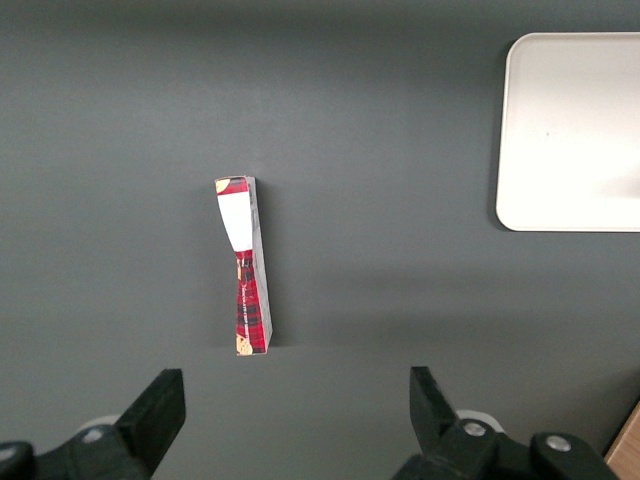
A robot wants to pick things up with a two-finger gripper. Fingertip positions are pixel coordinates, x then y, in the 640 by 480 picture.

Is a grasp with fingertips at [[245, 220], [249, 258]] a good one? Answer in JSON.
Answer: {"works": false, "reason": "too_narrow"}

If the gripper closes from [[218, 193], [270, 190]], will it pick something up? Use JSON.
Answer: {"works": false, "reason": "off_balance"}

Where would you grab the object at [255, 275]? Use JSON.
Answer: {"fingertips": [[235, 266], [266, 263]]}

